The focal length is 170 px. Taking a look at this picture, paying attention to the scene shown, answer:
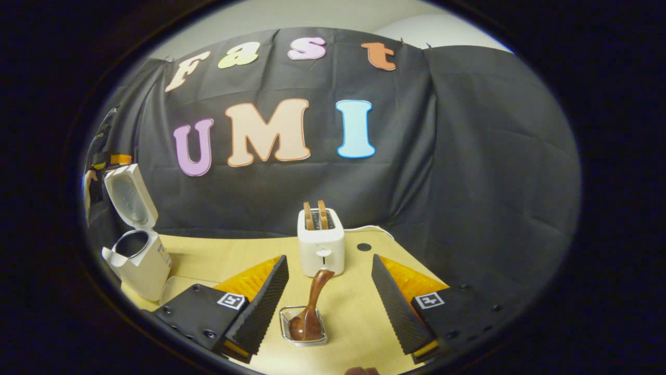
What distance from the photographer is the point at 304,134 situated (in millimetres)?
704

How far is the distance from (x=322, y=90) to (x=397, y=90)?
0.437 meters

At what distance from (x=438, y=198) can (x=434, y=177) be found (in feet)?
0.438

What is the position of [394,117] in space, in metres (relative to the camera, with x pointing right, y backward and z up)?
(0.318, -0.754, 0.432)

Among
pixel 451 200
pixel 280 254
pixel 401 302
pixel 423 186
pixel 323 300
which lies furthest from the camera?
pixel 423 186

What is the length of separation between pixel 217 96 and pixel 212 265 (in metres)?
0.862

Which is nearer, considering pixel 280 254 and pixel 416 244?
pixel 280 254

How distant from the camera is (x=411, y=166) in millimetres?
792

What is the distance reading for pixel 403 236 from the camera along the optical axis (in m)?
0.891

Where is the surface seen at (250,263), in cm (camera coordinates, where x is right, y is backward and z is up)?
(-29.7, -50.4, -29.6)

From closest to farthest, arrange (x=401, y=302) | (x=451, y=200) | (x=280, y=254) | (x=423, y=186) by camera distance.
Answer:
(x=401, y=302) < (x=280, y=254) < (x=451, y=200) < (x=423, y=186)

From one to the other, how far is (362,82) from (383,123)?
0.942ft

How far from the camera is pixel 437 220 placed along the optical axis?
77.2cm

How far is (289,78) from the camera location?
62.3 centimetres

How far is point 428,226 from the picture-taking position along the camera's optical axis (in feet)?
2.717

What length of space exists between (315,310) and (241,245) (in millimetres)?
513

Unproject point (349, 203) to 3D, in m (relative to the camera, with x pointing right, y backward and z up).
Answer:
(0.079, -0.791, -0.064)

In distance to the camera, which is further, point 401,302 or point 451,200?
point 451,200

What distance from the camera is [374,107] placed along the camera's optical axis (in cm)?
73.3

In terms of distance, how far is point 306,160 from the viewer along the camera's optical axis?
0.734 m

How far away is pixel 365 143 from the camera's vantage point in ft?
2.487

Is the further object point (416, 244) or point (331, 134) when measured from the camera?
point (416, 244)

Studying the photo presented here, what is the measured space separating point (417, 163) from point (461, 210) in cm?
35.6
